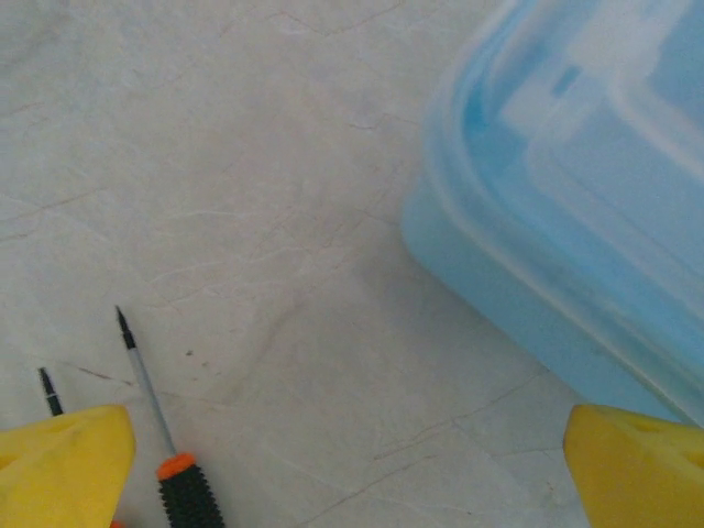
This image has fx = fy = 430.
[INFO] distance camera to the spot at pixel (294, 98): 16 centimetres
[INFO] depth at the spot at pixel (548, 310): 15 centimetres
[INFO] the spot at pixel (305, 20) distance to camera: 16 centimetres
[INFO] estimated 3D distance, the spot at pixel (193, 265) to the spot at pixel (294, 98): 7 centimetres
